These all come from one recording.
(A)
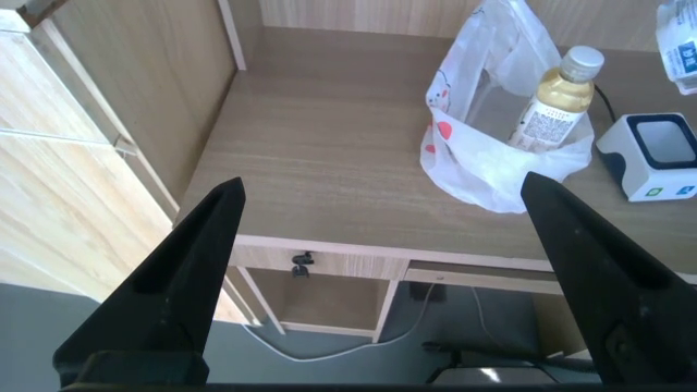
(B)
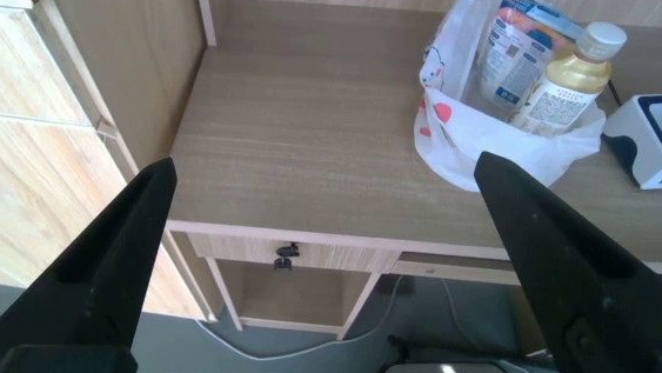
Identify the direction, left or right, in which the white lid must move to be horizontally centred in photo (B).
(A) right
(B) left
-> B
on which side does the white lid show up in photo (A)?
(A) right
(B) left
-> A
